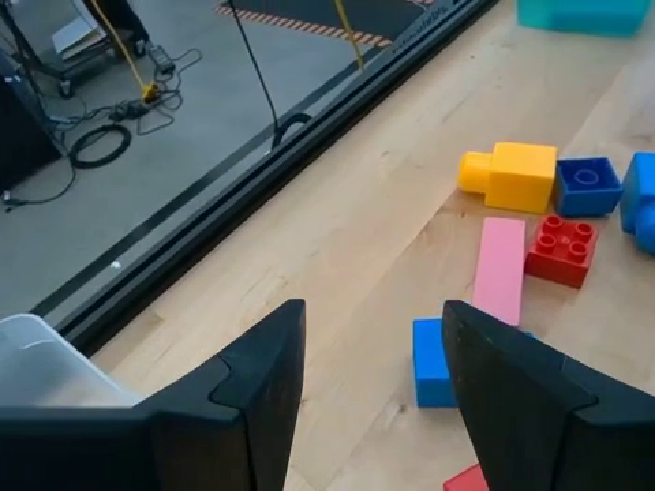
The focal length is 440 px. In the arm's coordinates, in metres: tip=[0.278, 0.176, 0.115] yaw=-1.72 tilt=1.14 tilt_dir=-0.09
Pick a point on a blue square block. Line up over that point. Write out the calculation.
Blue square block: at (588, 192)
Spot straight below the gripper: (392, 484)
Gap right in the picture: about 0.131 m
Gap up in the picture: about 0.143 m
Picture right, in the arm's axes = (cos(yaw), sin(yaw)) = (cos(-1.72), sin(-1.72)) = (-0.149, -0.989)
Picture up, in the arm's axes = (-sin(yaw), cos(yaw)) = (0.989, -0.149)
Move = gap right * picture right + gap up * picture up = 0.131 * (-0.149, -0.989) + 0.143 * (0.989, -0.149) = (0.122, -0.151) m
New position = tip + move = (0.278, 0.176) + (0.122, -0.151) = (0.400, 0.025) m
Length of the move = sqrt(0.122^2 + (-0.151)^2) = 0.194 m
Lined up before the move (within 0.02 m)? 0.194 >= 0.02, so no
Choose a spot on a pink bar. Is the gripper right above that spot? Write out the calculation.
Pink bar: at (497, 295)
Spot straight below the gripper: (392, 484)
Gap right in the picture: about 0.063 m
Gap up in the picture: about 0.083 m
Picture right, in the arm's axes = (cos(yaw), sin(yaw)) = (cos(-1.72), sin(-1.72)) = (-0.149, -0.989)
Picture up, in the arm's axes = (-sin(yaw), cos(yaw)) = (0.989, -0.149)
Move = gap right * picture right + gap up * picture up = 0.063 * (-0.149, -0.989) + 0.083 * (0.989, -0.149) = (0.073, -0.075) m
New position = tip + move = (0.278, 0.176) + (0.073, -0.075) = (0.351, 0.101) m
Length of the move = sqrt(0.073^2 + (-0.075)^2) = 0.105 m
Lined up (within 0.02 m)? 0.105 >= 0.02, so no
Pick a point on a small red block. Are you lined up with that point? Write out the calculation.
Small red block: at (561, 251)
Spot straight below the gripper: (392, 484)
Gap right in the picture: about 0.104 m
Gap up in the picture: about 0.107 m
Picture right, in the arm's axes = (cos(yaw), sin(yaw)) = (cos(-1.72), sin(-1.72)) = (-0.149, -0.989)
Picture up, in the arm's axes = (-sin(yaw), cos(yaw)) = (0.989, -0.149)
Move = gap right * picture right + gap up * picture up = 0.104 * (-0.149, -0.989) + 0.107 * (0.989, -0.149) = (0.090, -0.119) m
New position = tip + move = (0.278, 0.176) + (0.090, -0.119) = (0.368, 0.057) m
Length of the move = sqrt(0.090^2 + (-0.119)^2) = 0.149 m
Lined up (within 0.02 m)? 0.149 >= 0.02, so no
